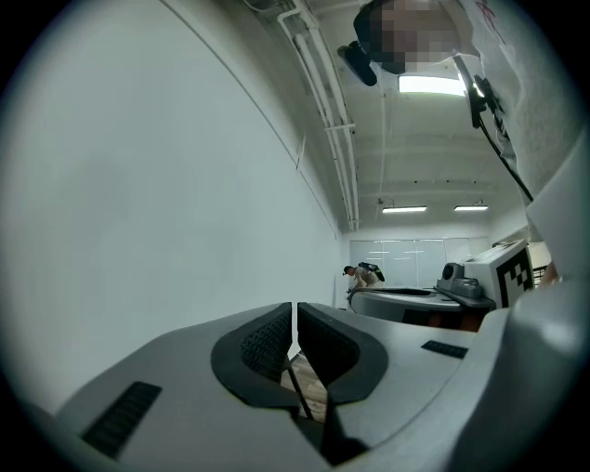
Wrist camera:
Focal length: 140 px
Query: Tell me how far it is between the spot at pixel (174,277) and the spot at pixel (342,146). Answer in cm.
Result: Around 224.9 cm.
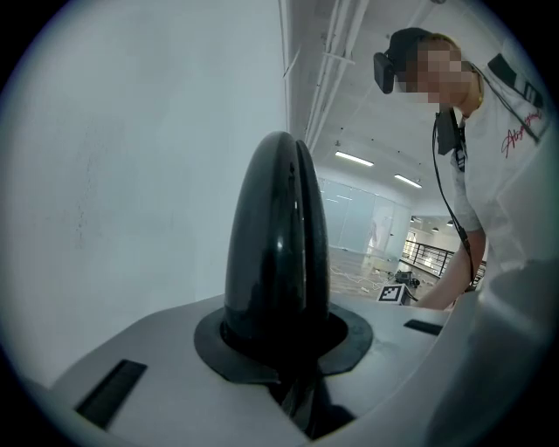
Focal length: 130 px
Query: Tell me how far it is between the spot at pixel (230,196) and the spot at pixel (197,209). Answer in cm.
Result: Around 25.5 cm.
